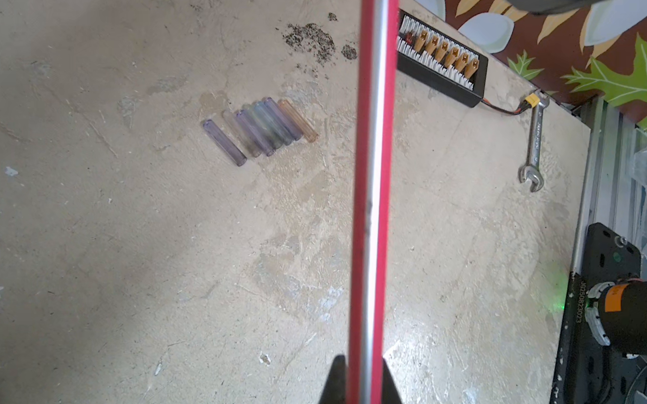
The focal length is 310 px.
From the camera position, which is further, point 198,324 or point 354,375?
point 198,324

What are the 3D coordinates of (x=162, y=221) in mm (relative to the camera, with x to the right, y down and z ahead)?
(-123, 14, 263)

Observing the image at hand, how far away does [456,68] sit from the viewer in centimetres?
35.6

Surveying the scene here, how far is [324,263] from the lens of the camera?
10.85 inches

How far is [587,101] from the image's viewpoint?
1.433ft

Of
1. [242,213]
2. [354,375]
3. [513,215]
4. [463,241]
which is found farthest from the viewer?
[513,215]

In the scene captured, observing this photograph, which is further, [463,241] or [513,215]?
[513,215]

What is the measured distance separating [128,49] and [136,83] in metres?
0.035

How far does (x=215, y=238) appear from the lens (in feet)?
0.872

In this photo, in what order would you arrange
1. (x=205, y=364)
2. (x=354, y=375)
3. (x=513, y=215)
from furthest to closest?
(x=513, y=215)
(x=205, y=364)
(x=354, y=375)

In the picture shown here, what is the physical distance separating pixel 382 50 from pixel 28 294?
0.933 feet

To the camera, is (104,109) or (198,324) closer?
(198,324)

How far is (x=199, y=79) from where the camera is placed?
309 mm

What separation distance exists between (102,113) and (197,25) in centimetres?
12.0

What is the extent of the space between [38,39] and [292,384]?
1.112 ft

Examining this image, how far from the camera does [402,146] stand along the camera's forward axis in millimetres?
330

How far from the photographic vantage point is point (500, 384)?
0.271m

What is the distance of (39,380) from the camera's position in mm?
220

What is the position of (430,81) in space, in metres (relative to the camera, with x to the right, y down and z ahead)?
(0.128, -0.133, 0.358)

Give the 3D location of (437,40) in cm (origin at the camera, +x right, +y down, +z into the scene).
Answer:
(13.5, -17.8, 35.5)

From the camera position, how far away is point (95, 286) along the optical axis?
0.792ft

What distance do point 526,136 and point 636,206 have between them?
17.5cm

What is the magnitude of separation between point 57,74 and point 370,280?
13.36 inches
